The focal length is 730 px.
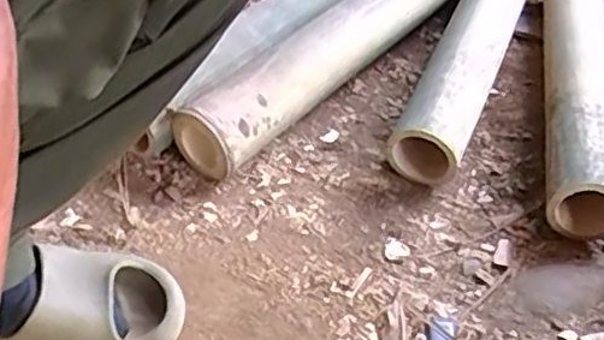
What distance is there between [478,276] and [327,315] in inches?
5.92

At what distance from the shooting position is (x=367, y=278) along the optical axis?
665 mm

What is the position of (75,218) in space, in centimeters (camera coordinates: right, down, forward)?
(-21.6, 4.9, 72.5)

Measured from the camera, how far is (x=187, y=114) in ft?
2.390

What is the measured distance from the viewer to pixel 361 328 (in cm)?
62.4

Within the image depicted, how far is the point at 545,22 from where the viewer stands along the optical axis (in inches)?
38.06

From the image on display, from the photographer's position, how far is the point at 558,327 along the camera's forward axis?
614 millimetres

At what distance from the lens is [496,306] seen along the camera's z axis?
2.100 ft

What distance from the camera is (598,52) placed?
85.0 cm

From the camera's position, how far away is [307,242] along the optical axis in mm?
700

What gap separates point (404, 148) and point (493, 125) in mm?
132

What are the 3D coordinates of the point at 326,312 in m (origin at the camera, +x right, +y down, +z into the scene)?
(0.023, 0.127, 0.638)

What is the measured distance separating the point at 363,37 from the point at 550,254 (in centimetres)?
33.5

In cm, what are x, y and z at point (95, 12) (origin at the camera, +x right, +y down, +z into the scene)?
(-11.3, -8.6, 43.0)

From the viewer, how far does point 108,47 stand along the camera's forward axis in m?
0.445
